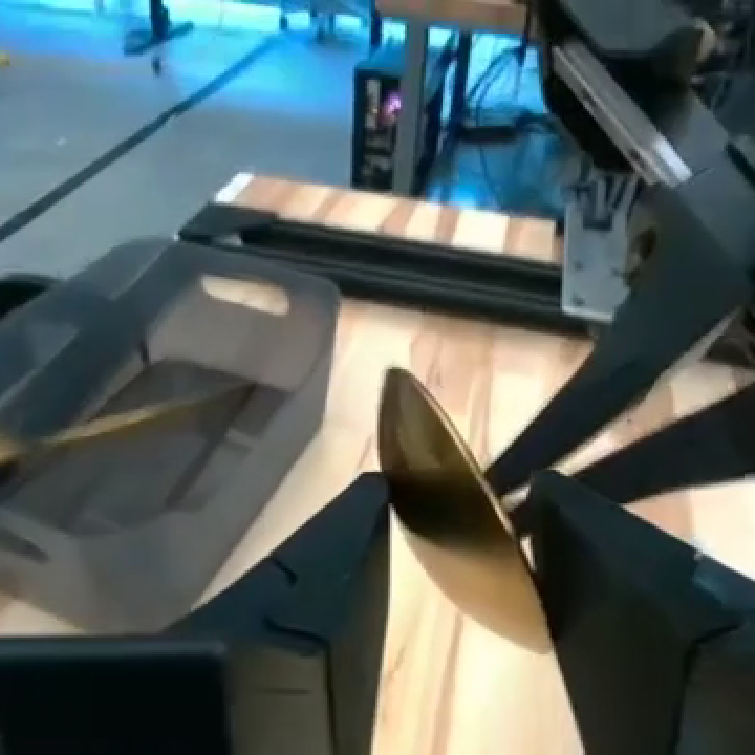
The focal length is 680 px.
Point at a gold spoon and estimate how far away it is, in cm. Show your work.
Location: (445, 504)
Opposite edges: (382, 394), (522, 645)
Size in pixels = √((522 - 382)² + (645 - 394)²) = 287 px
Real size ≈ 4.4 cm
Distance = focal length × real size / size in pixels = 680 × 4.4 / 287 = 10.4 cm
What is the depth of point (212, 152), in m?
2.735
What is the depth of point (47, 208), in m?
2.279
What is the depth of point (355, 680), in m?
0.070
